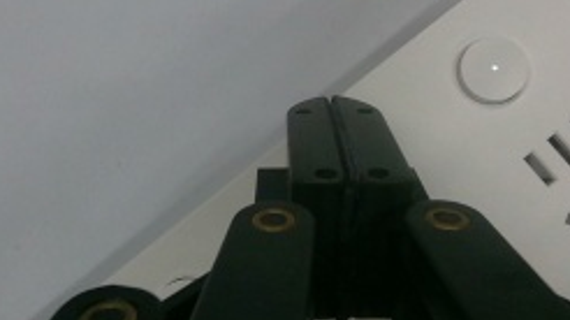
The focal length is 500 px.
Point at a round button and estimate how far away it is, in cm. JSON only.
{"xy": [494, 66], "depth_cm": 11.0}
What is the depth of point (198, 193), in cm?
14.6
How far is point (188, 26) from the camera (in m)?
0.153
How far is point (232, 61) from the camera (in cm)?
15.0
